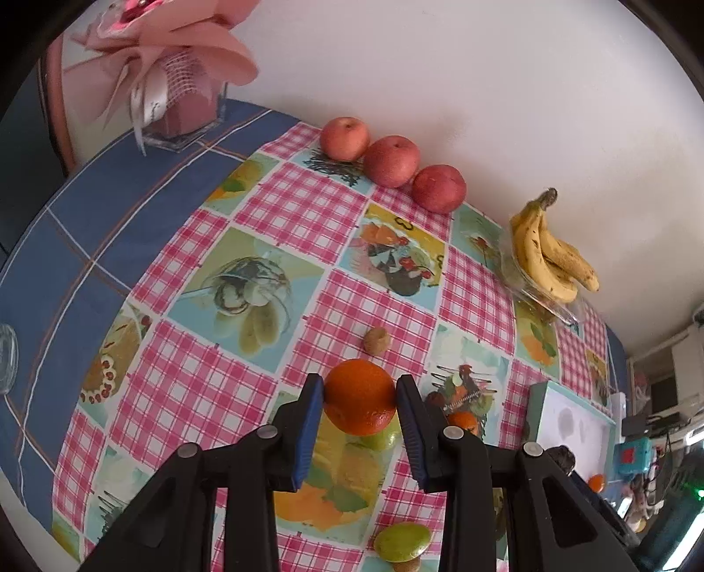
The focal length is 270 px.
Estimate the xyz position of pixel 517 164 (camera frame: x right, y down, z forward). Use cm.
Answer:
(25.5, -23.1, 32.8)

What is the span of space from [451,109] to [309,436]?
1.425 feet

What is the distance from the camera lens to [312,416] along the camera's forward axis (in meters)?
0.086

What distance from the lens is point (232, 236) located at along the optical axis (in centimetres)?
25.1

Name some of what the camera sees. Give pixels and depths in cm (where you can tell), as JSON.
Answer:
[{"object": "green fruit", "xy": [403, 541]}, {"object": "checked tablecloth", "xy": [185, 387], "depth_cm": 18.3}, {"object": "bananas", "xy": [550, 251], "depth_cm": 31.0}, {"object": "white wall", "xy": [484, 88]}, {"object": "small brown nut-like fruit", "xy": [376, 340], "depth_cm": 23.5}, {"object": "small orange", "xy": [360, 396], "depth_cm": 11.3}]

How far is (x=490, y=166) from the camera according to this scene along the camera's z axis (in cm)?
35.2

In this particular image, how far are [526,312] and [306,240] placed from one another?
32.6cm

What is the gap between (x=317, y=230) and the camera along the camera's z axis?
0.926 feet

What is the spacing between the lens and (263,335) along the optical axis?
0.224 m

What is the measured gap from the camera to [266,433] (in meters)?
0.072

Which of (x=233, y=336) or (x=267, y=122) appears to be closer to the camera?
(x=233, y=336)

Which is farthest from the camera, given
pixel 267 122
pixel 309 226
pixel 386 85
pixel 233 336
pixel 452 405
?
pixel 267 122

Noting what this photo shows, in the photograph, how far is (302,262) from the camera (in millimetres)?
264

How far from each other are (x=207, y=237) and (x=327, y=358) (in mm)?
174

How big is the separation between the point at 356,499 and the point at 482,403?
0.560ft

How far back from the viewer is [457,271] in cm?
32.7

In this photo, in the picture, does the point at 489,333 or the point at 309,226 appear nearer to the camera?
the point at 309,226

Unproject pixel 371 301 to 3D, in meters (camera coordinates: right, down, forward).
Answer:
(0.015, -0.009, 0.272)
